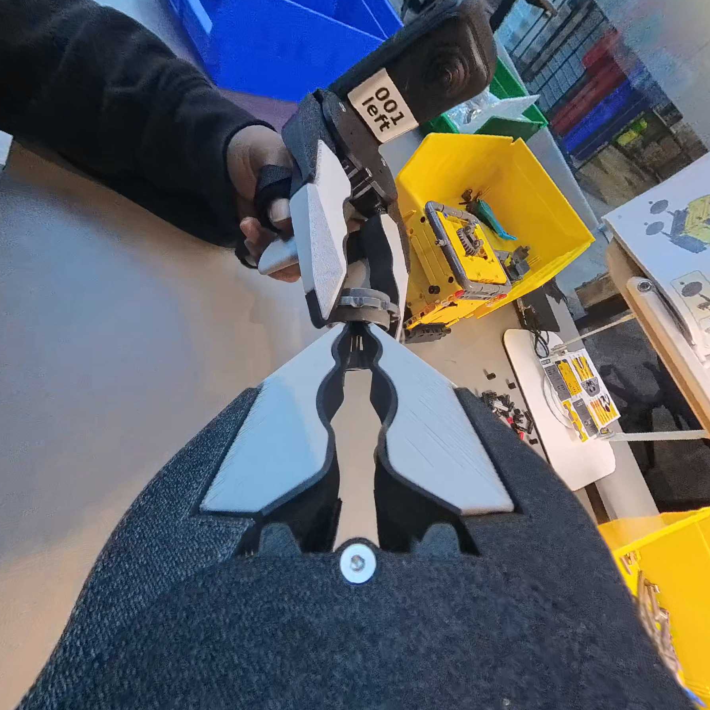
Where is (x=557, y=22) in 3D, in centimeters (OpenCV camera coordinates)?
(253.1, -412.3, 395.7)

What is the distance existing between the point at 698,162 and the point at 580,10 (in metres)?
5.665

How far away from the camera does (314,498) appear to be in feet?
0.225

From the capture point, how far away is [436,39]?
0.162m

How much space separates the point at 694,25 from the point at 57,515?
529.5 cm

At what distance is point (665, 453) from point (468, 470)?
298.4 cm

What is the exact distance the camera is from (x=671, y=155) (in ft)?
11.684

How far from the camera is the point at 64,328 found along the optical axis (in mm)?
213

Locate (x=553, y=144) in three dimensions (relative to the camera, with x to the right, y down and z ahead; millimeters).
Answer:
(2457, -2582, 3913)

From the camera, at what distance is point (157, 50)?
0.229m

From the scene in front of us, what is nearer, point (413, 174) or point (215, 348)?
point (215, 348)

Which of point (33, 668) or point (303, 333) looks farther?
point (303, 333)

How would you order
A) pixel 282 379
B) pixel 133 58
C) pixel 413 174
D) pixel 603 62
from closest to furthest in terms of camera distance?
pixel 282 379, pixel 133 58, pixel 413 174, pixel 603 62

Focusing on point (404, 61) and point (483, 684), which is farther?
point (404, 61)

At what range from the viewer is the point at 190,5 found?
0.328 metres

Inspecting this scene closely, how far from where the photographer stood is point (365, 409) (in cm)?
29.9

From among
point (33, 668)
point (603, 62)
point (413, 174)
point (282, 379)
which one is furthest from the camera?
point (603, 62)

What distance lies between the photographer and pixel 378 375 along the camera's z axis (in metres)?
0.103

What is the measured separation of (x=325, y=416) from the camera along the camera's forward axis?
90 mm

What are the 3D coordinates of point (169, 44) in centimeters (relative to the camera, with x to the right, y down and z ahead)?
(-20.5, -34.4, 36.3)

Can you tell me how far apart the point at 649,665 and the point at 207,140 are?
300 mm

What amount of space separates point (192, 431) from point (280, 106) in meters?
0.418

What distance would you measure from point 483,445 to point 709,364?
0.384 meters
